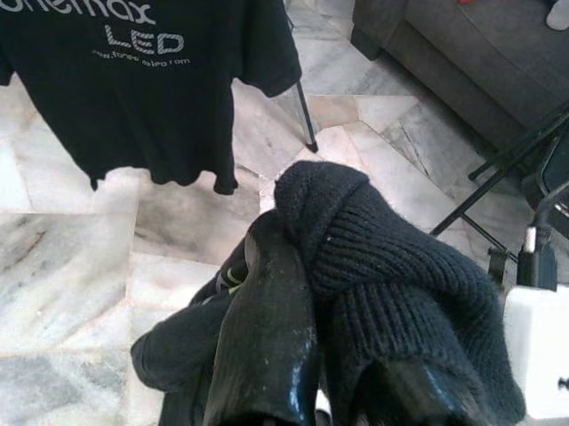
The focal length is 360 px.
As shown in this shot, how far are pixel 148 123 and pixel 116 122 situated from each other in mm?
55

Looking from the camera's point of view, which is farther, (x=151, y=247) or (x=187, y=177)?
(x=151, y=247)

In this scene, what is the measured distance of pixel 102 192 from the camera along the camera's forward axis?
35.14 inches

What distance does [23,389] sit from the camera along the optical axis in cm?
69.0

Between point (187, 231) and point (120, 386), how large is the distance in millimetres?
364

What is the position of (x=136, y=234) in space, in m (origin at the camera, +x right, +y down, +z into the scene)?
(-0.359, 0.042, 0.866)

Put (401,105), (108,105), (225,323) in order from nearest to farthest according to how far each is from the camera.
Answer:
(225,323) → (108,105) → (401,105)

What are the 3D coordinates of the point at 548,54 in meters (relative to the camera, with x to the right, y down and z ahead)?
(0.654, -0.405, 0.878)

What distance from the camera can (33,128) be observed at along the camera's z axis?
92.8 cm

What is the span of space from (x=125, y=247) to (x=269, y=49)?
0.615 meters

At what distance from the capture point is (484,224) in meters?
1.137

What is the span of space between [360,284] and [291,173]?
3.6 cm

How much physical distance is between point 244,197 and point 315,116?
15.46 inches

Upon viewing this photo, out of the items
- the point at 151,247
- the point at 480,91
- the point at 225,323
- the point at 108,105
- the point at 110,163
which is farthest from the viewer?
the point at 480,91

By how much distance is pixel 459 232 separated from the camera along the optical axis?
1081 mm

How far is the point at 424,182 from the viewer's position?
1143 mm

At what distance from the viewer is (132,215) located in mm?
884

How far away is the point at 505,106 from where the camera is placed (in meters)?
1.033

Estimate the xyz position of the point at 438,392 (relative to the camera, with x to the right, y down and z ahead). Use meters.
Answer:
(0.028, 0.032, 0.065)

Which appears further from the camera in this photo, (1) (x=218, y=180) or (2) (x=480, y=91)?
(2) (x=480, y=91)

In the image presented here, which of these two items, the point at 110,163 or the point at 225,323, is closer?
the point at 225,323

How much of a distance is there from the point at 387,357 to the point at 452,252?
0.023 metres

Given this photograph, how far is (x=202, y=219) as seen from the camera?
91.8 cm
